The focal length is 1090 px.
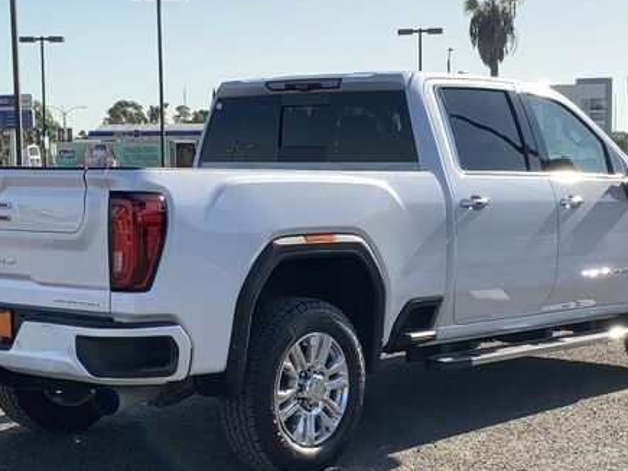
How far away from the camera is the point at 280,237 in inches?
200

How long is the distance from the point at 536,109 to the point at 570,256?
3.18 feet

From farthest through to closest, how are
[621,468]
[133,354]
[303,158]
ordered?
[303,158] → [621,468] → [133,354]

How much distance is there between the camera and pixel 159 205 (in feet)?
15.0

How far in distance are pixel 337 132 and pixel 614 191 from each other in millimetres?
1957

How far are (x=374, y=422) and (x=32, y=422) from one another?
2005 millimetres

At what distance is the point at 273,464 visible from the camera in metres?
5.17

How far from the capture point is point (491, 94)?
6738 mm

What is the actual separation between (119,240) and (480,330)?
2553 mm

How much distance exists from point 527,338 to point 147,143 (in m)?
53.2

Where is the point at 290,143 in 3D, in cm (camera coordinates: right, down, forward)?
(-14, -57, 681)

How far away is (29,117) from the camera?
59678 millimetres

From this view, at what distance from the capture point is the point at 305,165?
6.69 m

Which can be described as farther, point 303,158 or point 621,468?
point 303,158

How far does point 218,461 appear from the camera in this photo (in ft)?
18.5

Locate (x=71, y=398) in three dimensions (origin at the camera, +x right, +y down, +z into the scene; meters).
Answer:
(-1.35, 0.90, 6.01)

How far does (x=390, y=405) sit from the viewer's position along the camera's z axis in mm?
6999

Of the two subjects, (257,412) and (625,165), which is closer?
(257,412)

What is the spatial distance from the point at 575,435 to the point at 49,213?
3228 mm

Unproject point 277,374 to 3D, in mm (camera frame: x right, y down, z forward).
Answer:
(-169, 653, 5085)

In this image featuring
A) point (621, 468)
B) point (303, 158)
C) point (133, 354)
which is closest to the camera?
point (133, 354)

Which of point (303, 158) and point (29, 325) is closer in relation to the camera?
point (29, 325)

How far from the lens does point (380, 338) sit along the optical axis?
18.6 ft
